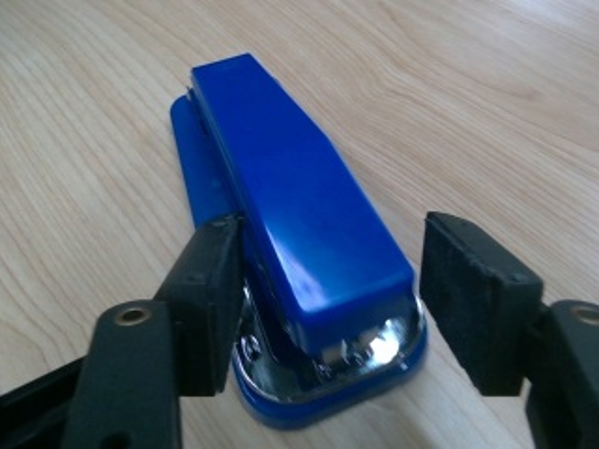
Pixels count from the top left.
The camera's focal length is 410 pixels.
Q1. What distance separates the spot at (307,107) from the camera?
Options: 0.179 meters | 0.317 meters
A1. 0.179 meters

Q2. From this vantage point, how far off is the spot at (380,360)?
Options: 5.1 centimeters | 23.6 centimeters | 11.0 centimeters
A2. 11.0 centimeters

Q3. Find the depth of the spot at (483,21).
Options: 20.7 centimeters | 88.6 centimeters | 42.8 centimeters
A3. 20.7 centimeters

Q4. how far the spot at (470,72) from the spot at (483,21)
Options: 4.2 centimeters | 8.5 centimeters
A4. 4.2 centimeters

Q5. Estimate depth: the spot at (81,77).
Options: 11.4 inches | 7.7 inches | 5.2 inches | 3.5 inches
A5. 7.7 inches

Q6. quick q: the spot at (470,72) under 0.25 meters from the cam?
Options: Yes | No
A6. Yes

